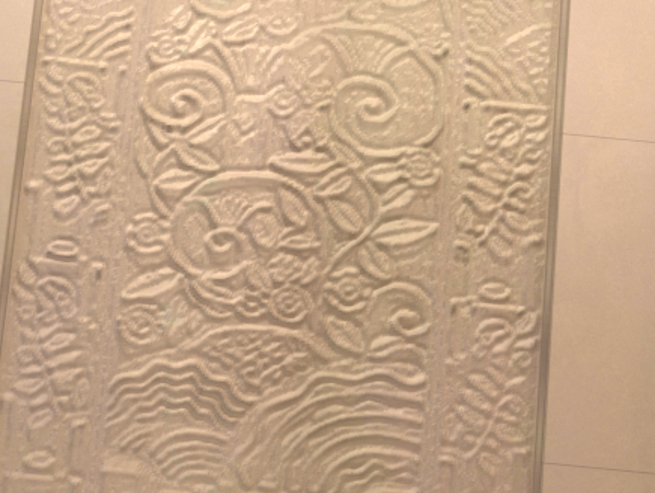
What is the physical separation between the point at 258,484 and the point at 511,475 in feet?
1.60

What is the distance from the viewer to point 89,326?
2.59m

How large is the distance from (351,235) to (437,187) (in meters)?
0.20

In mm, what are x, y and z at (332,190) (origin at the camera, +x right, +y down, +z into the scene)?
(8, -111, 2656)

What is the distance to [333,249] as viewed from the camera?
8.69 ft

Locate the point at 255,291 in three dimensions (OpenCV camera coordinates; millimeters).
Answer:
(-143, 88, 2626)

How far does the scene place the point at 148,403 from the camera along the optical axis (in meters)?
2.58

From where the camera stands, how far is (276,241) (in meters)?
2.64

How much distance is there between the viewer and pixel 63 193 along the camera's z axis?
2.61 meters

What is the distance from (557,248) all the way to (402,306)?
322mm

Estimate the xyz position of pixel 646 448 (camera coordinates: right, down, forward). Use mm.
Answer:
(605, 383, 2627)

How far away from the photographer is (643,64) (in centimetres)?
271

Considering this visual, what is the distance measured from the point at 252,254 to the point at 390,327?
0.31 meters

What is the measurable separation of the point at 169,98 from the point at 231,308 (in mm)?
436

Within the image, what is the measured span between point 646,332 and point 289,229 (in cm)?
72

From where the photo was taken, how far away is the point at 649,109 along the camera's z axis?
270 cm

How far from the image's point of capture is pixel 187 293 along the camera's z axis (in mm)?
2609

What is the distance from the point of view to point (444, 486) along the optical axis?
2.61 meters
